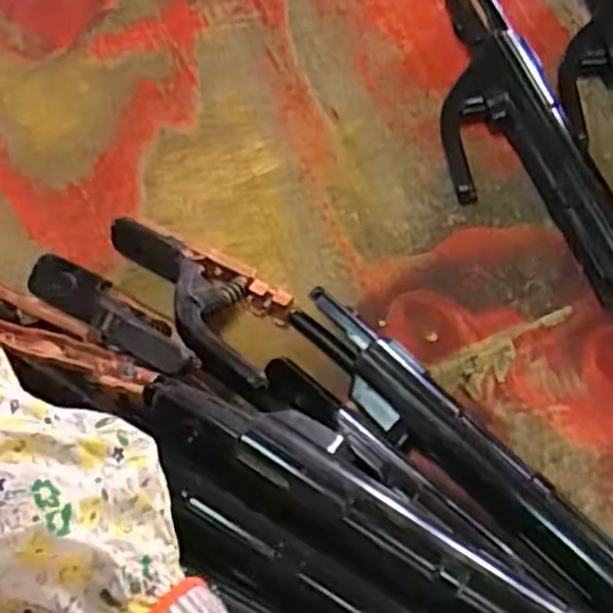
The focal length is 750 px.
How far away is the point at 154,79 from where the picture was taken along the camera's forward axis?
17.03 inches

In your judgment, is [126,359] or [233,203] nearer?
[126,359]

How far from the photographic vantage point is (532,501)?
0.319 metres

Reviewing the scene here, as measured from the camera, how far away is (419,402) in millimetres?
338

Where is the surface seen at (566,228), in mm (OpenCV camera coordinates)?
(128, -39, 362)

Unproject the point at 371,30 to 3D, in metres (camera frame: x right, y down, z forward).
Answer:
(0.038, -0.159, 0.432)

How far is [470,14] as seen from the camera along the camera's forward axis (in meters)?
0.406

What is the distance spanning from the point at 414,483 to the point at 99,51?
0.302m

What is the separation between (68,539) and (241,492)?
0.271 feet

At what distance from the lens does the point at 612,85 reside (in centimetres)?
40.5

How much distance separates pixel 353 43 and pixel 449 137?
0.271 ft

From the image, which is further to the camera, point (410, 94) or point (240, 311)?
point (410, 94)

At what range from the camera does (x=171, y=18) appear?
44.7 cm

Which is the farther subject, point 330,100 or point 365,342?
point 330,100

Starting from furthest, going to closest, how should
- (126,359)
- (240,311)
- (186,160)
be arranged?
(186,160), (240,311), (126,359)

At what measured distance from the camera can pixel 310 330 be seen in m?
0.366

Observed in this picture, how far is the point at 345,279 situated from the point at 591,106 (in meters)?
0.172

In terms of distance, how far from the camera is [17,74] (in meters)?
0.442

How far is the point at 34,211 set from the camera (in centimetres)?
41.4

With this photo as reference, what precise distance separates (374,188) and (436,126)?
52mm

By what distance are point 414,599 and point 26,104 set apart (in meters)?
0.337

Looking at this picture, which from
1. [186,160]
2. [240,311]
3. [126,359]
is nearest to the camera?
[126,359]

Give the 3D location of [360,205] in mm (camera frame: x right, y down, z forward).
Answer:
(29, -54, 398)
